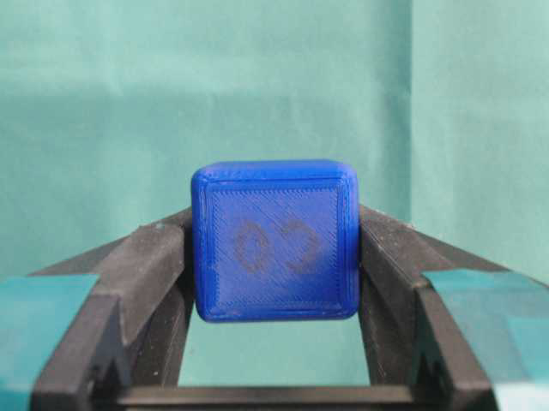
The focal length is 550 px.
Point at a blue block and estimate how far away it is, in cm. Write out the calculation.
Pixel: (274, 241)
Endpoints: (193, 243), (359, 239)
Size in pixels = √((359 - 193)² + (243 - 239)²) = 166 px
Physical size ≈ 4.0 cm
Depth = focal length · physical size / size in pixels = 550 · 4.0 / 166 = 13.3 cm
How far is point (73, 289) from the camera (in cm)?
9.3
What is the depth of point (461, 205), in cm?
30.6
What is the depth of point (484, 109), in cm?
30.7
